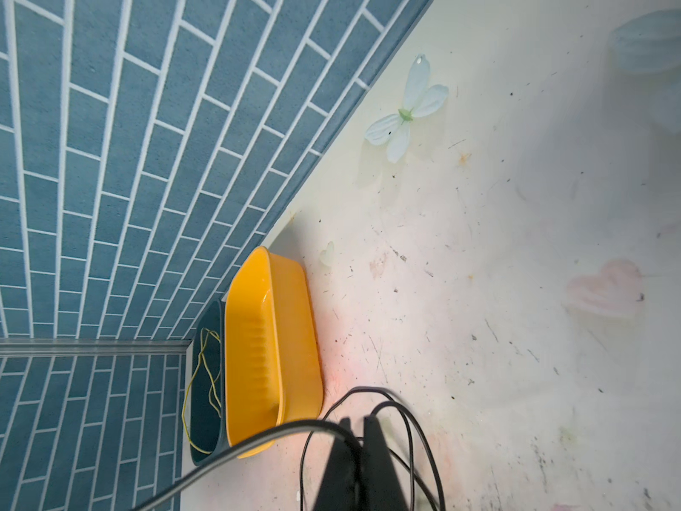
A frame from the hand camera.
- Which object has the greater depth, pixel column 556, row 53 or pixel column 424, row 44?
= pixel column 424, row 44
- Can you see whether pixel column 108, row 444 or pixel column 70, row 38 is farther from the camera?
= pixel column 108, row 444
- Estimate depth: pixel column 655, row 161. I need it in inches. Number only.
= 6.3
- please estimate depth for pixel column 673, row 260
I need it in inches. Number only.
= 5.7
